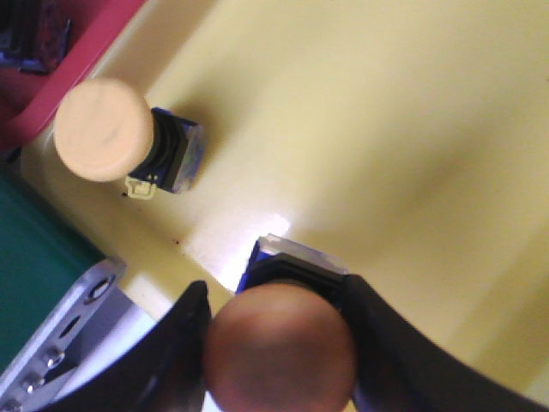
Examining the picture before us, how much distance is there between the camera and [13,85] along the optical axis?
0.25 meters

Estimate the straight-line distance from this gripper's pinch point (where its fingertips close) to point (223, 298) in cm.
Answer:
11.1

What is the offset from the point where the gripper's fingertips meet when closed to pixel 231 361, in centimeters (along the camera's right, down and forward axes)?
(-1.2, 0.4, -2.4)

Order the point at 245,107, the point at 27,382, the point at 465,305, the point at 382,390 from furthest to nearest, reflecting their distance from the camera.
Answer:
the point at 245,107 > the point at 465,305 > the point at 27,382 > the point at 382,390

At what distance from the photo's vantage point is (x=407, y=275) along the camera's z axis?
0.699 feet

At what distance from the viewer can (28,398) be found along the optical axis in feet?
0.59

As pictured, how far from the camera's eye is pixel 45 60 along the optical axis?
225 millimetres

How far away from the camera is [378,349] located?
0.265ft

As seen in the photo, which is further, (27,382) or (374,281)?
(374,281)

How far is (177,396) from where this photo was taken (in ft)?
0.25

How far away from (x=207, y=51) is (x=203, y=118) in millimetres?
37

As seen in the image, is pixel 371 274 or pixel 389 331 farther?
pixel 371 274

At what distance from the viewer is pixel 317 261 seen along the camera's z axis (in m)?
0.13

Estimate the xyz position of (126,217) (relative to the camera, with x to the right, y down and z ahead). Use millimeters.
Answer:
(-79, 12, 229)

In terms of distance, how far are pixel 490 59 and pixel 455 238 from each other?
0.297 ft

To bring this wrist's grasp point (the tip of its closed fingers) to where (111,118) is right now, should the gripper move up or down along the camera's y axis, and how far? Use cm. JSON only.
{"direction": "up", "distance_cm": 6.1}

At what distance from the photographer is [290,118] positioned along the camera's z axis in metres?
0.23

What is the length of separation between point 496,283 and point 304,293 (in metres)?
0.15

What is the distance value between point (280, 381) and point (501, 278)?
6.25 inches

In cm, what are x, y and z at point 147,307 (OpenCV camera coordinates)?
(-5.9, 5.3, 20.1)

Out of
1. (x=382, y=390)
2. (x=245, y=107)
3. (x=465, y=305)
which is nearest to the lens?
(x=382, y=390)

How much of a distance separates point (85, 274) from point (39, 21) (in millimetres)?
138

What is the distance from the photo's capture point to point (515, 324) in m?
0.20

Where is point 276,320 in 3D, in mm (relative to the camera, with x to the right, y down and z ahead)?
(1, 28, 94)

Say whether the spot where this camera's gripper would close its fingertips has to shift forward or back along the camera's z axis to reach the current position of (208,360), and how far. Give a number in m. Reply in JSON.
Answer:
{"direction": "back", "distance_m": 0.022}

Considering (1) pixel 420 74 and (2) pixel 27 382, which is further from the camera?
(1) pixel 420 74

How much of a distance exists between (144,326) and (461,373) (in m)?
0.20
